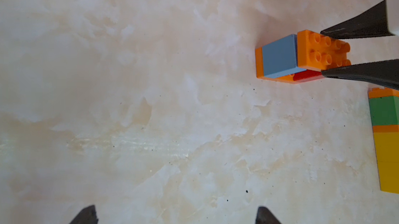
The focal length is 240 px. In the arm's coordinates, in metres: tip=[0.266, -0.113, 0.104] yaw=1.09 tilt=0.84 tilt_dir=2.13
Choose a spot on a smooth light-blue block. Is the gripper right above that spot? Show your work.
Smooth light-blue block: pixel (278, 55)
Spot straight below the gripper: (113, 182)
Error right in the image ≈ 0.149 m
Error up in the image ≈ 0.104 m
Image right, in the arm's axes = (cos(yaw), sin(yaw)) = (cos(1.09), sin(1.09)) = (0.462, 0.887)
Image up, in the arm's axes = (-sin(yaw), cos(yaw)) = (-0.887, 0.462)
Move = error right × image right + error up × image up = 0.149 × (0.462, 0.887) + 0.104 × (-0.887, 0.462) = (-0.023, 0.180) m
New position = tip + move = (0.266, -0.113) + (-0.023, 0.180) = (0.243, 0.067) m
Length of the move = √((-0.023)² + 0.180²) = 0.181 m
Lined up (within 0.02 m)? 0.181 ≥ 0.02, so no
